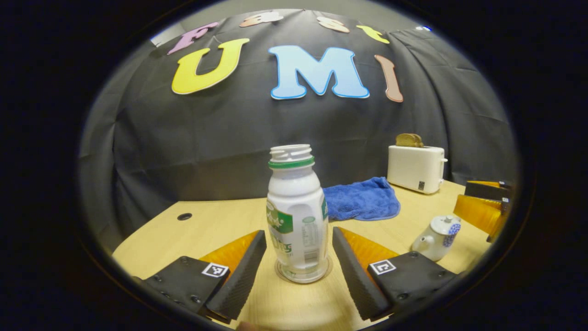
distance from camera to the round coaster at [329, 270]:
17.5 cm.
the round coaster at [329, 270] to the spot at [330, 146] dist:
43.8 cm.
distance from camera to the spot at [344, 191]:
42.8 cm.
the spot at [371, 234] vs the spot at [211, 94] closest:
The spot at [371, 234].
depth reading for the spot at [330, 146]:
51.4 cm.
